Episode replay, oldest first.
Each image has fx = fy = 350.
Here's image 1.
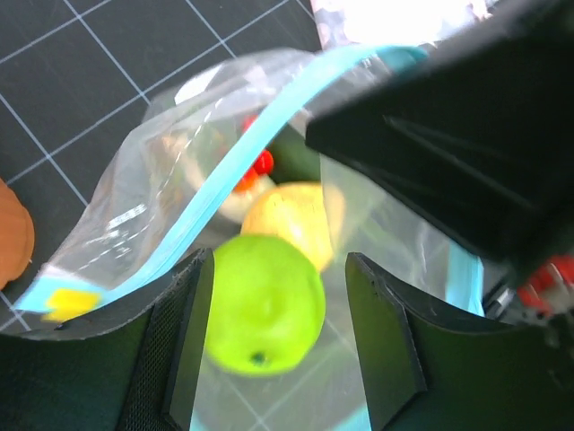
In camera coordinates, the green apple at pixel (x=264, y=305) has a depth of 20cm.
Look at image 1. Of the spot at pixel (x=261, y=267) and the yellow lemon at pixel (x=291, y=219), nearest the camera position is the spot at pixel (x=261, y=267).
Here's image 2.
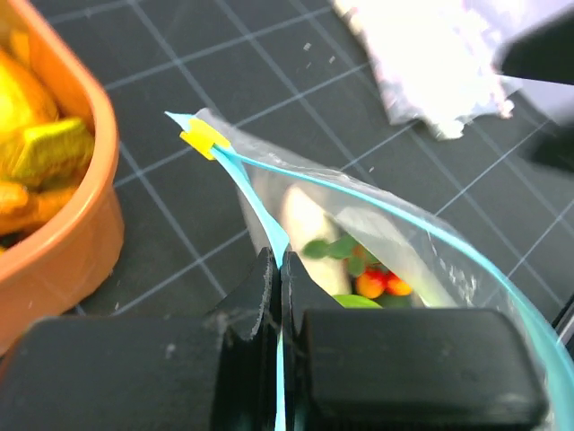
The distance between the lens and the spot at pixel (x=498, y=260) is 42cm.
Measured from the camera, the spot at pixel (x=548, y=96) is 55cm away.
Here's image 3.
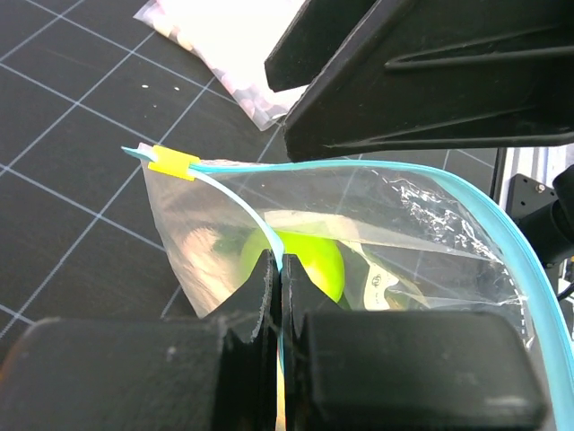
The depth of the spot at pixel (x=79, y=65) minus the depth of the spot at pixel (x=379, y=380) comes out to 39cm.
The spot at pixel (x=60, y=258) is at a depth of 33cm.
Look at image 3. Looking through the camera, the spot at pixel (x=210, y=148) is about 41cm away.
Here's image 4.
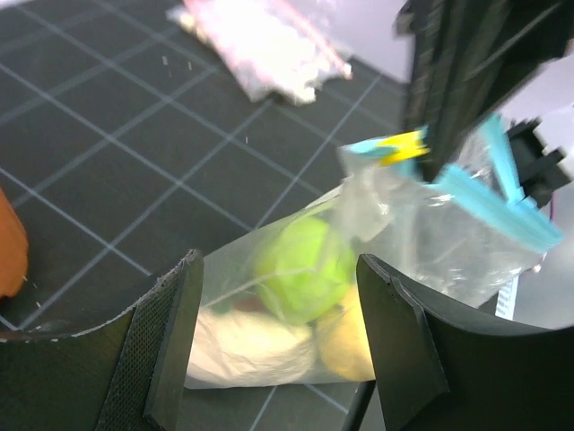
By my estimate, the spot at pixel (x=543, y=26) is 13cm from the camera.
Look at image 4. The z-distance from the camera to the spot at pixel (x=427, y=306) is 9cm.
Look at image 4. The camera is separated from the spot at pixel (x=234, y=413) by 31cm.
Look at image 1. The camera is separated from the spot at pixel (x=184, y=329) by 11cm.
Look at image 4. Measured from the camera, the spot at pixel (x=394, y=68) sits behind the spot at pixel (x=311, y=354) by 41cm.
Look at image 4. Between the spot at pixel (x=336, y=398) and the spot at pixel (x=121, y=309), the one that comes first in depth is the spot at pixel (x=121, y=309).
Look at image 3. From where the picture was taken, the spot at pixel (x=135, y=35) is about 46cm away.
